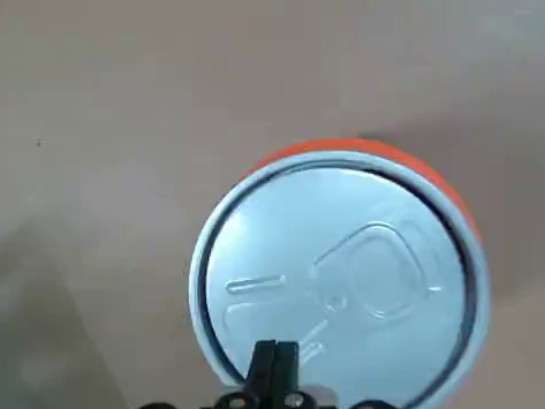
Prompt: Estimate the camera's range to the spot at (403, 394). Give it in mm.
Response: approximately 236 mm

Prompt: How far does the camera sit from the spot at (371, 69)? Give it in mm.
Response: approximately 419 mm

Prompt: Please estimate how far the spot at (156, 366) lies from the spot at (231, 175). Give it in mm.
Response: approximately 232 mm

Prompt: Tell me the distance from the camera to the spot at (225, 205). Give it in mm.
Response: approximately 255 mm

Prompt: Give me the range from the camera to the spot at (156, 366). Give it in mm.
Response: approximately 505 mm

